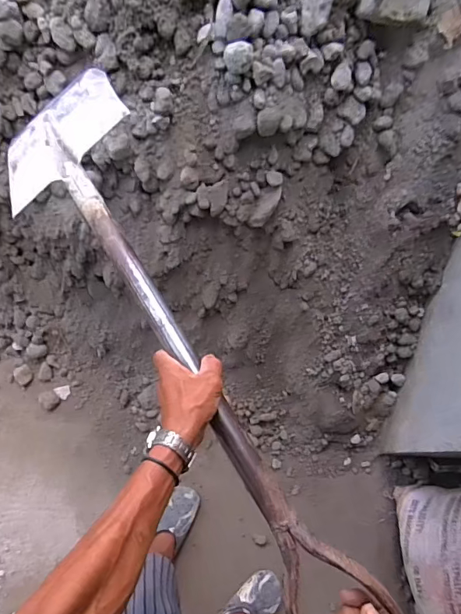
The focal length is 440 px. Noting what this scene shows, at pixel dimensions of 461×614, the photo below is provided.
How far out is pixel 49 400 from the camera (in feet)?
4.217

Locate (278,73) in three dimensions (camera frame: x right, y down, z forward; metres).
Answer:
(0.086, -0.434, 0.930)

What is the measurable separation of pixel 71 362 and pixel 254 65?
918mm

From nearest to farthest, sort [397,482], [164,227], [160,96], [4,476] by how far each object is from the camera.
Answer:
[160,96] → [164,227] → [4,476] → [397,482]

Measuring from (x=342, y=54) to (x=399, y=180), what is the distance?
0.305 m

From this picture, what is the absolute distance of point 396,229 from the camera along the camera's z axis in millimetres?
1155

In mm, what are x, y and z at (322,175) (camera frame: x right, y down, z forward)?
(206, -288, 1086)

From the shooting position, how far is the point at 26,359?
1.305 meters

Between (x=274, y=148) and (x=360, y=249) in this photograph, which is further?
(x=360, y=249)

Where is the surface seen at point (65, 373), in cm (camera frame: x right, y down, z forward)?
(-51.7, 21.3, 132.4)

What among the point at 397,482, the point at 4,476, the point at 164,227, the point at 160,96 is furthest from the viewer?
the point at 397,482

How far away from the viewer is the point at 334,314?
4.005ft

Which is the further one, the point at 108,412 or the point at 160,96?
the point at 108,412

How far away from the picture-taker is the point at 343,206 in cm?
113.8

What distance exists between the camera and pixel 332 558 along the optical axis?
1.456 ft

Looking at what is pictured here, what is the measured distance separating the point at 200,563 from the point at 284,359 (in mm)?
674

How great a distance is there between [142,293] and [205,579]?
1061mm

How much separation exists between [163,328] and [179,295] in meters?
0.647

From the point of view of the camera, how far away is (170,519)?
3.869 ft

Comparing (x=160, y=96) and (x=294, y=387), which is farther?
(x=294, y=387)

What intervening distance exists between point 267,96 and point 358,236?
1.337ft

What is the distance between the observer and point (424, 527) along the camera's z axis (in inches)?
45.97

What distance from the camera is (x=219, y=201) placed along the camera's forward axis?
3.367 ft
